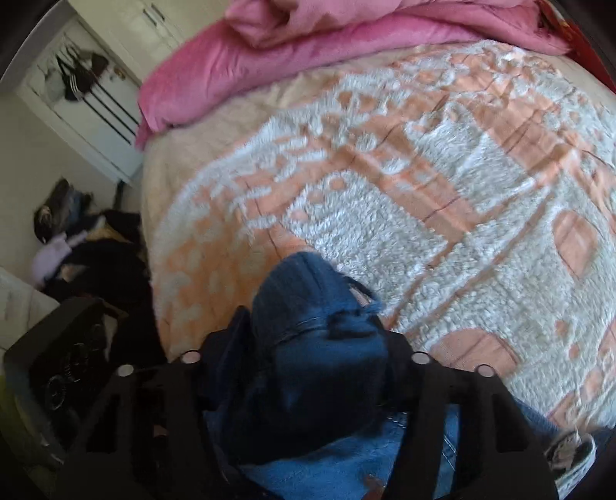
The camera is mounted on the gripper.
The depth of the blanket at column 423, row 192 exceeds that of the pants at column 308, row 307 by 5.9 centimeters.
The 3D distance between the blanket at column 423, row 192 and point column 287, row 362 comes to 13.7 centimeters.
The distance from the camera to point column 497, row 323 comes out to 9.3 centimeters.
The camera depth at point column 305, row 287 is 9.1 centimeters.
When point column 473, row 282 and point column 287, row 362 are compared by distance to the camera, the closer is point column 287, row 362.
From the lens, point column 183, row 331 is about 18.4 centimeters away.
From the camera's viewpoint, the closer of point column 236, row 174 and point column 145, row 228 is point column 236, row 174.
The pants at column 308, row 307 and point column 236, row 174 are 18.7 centimeters apart.
